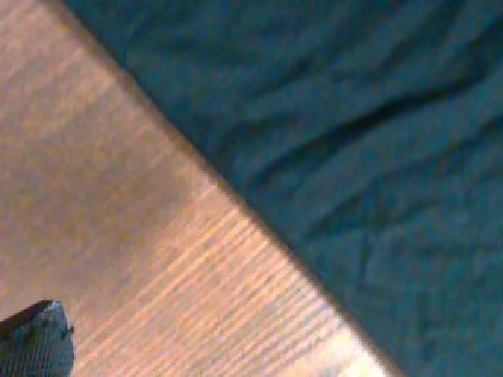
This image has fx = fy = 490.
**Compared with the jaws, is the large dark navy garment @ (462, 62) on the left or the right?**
Right.

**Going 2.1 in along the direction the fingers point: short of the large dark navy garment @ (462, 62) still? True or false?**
True.

